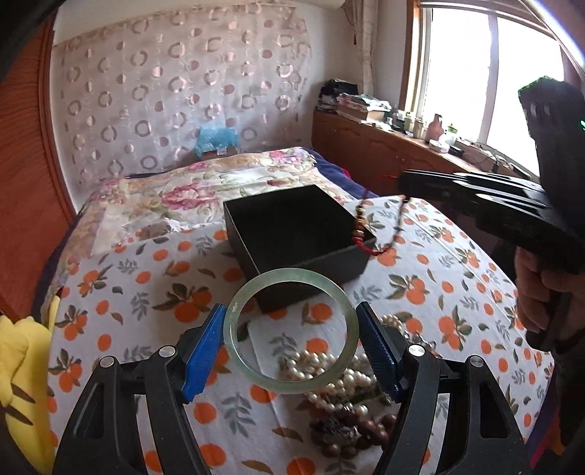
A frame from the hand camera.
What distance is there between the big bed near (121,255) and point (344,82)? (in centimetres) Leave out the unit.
224.0
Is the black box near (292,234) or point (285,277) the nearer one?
point (285,277)
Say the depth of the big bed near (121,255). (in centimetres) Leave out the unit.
24.7
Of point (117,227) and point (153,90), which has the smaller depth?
point (117,227)
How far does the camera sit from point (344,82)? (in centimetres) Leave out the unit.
165.4
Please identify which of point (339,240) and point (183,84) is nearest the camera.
point (339,240)
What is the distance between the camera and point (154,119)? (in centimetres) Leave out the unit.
135.7
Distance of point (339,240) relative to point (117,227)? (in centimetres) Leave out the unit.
90.5
